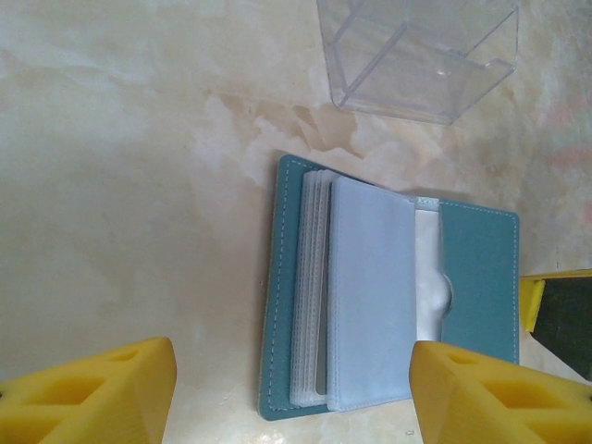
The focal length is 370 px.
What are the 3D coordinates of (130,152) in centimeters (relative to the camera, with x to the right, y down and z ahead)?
(-5.4, -2.5, 12.3)

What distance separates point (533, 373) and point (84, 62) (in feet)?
0.492

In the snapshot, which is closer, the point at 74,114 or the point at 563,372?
the point at 74,114

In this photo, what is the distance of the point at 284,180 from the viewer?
0.151m

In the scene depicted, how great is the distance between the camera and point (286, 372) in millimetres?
141

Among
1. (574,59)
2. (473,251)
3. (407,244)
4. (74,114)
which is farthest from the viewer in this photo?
(574,59)

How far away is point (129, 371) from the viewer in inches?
2.84

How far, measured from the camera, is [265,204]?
152 mm

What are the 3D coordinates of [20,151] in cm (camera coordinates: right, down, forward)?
(-7.9, -2.2, 10.5)

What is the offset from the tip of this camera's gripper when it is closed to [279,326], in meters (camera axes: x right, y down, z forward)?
(-0.005, 0.005, 0.048)

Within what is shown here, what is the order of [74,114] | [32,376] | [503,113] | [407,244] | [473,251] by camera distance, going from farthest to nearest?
1. [503,113]
2. [473,251]
3. [407,244]
4. [74,114]
5. [32,376]

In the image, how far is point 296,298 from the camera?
14.6cm

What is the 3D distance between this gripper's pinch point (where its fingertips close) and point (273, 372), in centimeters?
4.9

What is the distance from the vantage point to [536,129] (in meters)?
0.329

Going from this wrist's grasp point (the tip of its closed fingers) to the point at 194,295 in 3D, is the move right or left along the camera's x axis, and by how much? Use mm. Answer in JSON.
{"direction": "left", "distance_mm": 35}

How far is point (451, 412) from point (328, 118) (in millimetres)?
140

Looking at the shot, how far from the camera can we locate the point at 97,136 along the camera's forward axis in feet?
0.386

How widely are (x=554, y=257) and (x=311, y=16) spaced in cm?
29.1

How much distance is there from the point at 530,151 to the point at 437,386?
1.027 ft

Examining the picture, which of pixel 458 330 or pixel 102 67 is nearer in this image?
pixel 102 67

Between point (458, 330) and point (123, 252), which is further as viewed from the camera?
point (458, 330)

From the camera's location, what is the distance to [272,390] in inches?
5.37

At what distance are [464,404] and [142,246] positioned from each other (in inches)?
4.00

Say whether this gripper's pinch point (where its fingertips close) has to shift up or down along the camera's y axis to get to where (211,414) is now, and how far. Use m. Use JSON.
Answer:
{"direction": "down", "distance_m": 0.032}

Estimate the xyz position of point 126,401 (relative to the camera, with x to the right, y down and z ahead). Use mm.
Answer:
(-31, 34, 68)

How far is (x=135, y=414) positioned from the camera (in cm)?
7.2
